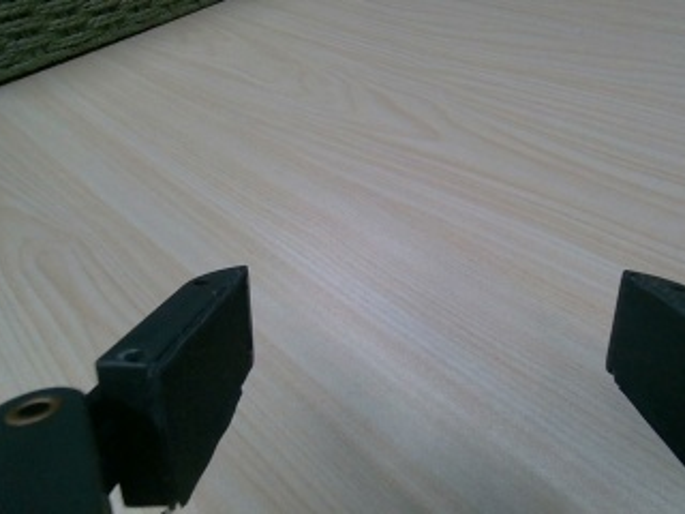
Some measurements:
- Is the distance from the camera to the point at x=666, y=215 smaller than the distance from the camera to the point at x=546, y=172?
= yep
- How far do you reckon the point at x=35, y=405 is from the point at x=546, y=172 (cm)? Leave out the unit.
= 19.8
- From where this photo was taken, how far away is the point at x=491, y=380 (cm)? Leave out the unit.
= 14.0
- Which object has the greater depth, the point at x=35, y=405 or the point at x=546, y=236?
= point at x=546, y=236
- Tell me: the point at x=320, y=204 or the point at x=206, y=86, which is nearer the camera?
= point at x=320, y=204
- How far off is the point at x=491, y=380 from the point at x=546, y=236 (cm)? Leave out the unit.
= 6.7
